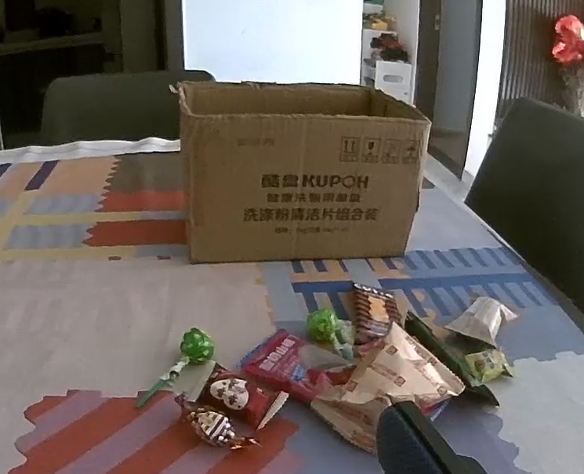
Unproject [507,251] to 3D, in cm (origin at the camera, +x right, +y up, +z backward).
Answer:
(26.2, -1.4, -53.9)

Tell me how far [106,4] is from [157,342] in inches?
63.64

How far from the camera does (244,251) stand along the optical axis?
45.9 cm

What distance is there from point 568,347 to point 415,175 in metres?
0.219

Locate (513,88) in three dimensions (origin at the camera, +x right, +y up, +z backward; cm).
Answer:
(129.8, 83.5, -246.6)

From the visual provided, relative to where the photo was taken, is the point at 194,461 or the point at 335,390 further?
the point at 335,390

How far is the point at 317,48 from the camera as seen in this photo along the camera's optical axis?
1525mm

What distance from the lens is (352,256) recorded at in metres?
0.489

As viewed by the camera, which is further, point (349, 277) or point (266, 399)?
point (349, 277)

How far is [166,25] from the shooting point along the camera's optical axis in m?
1.397

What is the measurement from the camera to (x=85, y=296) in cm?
39.3

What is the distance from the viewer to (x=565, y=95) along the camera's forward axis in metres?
2.468

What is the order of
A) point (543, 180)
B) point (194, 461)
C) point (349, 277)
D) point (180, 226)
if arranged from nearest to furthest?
point (194, 461) < point (349, 277) < point (180, 226) < point (543, 180)

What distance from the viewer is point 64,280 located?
413 mm

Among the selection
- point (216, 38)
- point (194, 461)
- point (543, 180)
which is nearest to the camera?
point (194, 461)

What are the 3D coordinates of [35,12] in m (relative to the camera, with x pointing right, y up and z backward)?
(-1.690, 1.626, -2.766)

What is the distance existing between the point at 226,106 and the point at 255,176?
0.467 feet

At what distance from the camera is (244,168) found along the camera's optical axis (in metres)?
0.415

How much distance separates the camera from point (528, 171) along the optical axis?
88.4cm

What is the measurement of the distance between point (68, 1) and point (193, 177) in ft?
10.391

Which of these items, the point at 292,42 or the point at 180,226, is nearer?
the point at 180,226

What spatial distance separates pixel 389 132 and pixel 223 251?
192mm

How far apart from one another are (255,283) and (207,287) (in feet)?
0.144
